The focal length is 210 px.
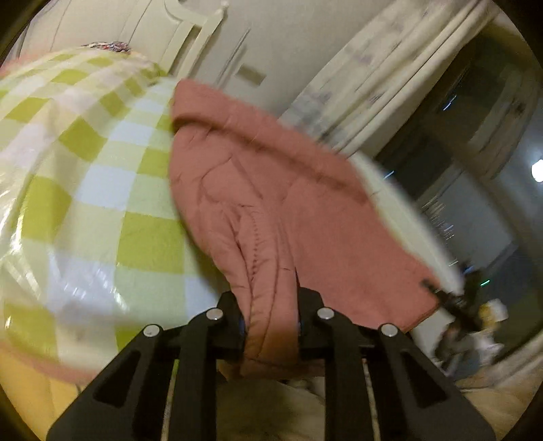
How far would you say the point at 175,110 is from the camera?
25.8 centimetres

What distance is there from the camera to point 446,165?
100.2 centimetres

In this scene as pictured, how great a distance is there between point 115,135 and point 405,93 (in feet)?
3.224

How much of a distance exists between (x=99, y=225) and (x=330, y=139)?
1.060 m

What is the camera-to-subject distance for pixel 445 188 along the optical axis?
1063 millimetres

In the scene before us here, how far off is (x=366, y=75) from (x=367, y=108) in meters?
0.231

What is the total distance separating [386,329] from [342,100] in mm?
1163

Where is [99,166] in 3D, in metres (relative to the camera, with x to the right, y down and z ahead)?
(-0.179, -0.060, 0.159)

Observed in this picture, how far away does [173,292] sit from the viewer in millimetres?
135

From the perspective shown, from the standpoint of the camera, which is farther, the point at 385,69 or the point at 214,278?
the point at 385,69

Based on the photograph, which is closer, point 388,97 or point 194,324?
point 194,324

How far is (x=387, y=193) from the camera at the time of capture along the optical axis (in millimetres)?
741

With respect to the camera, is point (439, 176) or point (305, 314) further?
point (439, 176)

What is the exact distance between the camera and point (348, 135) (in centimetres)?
82.2

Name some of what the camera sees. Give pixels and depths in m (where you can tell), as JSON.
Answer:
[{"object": "green-and-white checked sheet", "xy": [84, 170]}, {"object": "dusty-pink quilted jacket", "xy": [272, 190]}, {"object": "white headboard", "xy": [189, 37]}, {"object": "curtain", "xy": [390, 78], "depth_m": 0.713}]

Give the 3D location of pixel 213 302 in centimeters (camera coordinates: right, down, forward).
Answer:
(-4.3, 6.0, 14.7)

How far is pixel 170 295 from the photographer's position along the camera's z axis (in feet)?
0.434

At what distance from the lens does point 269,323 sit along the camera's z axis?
0.085 metres
